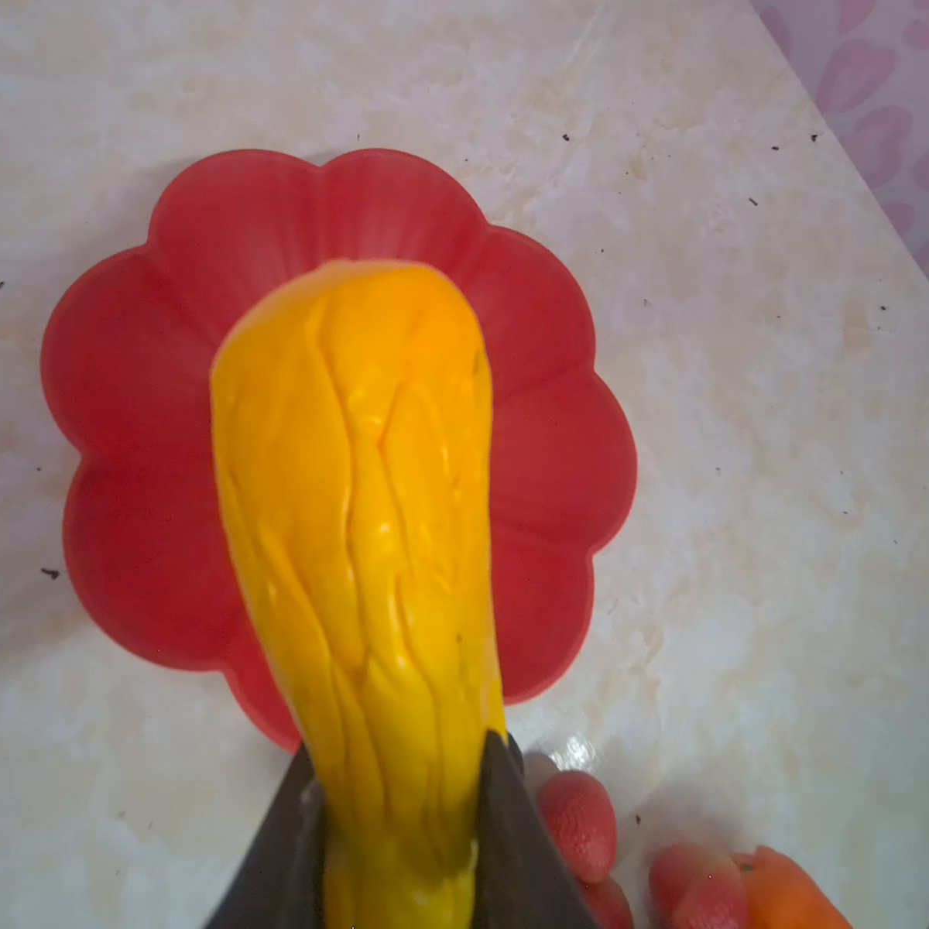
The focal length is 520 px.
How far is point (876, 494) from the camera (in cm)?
36.6
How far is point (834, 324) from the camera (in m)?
0.401
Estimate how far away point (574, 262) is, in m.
0.344
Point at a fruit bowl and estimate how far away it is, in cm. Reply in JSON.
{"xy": [255, 214], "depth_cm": 24.3}
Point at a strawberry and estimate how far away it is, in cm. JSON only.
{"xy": [575, 804], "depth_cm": 22.6}
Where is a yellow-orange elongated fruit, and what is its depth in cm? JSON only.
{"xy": [348, 369], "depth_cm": 6.3}
